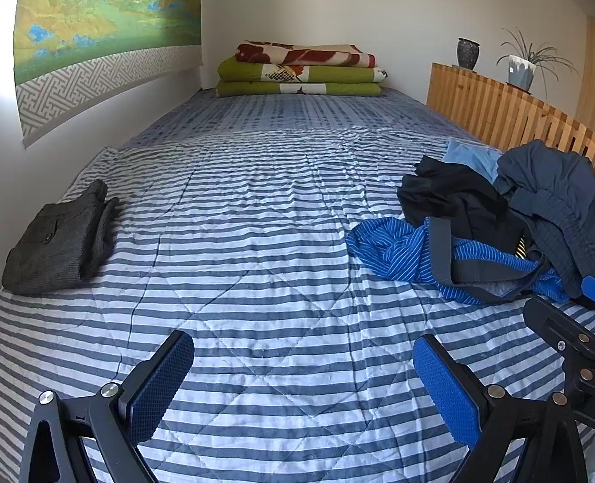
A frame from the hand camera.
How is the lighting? The room is lit well enough to see everything clearly.
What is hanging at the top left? a landscape picture with a patterned border
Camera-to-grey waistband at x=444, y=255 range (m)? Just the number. 0.279
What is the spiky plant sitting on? the wooden slatted rail
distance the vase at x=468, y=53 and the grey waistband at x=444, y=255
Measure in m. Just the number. 1.387
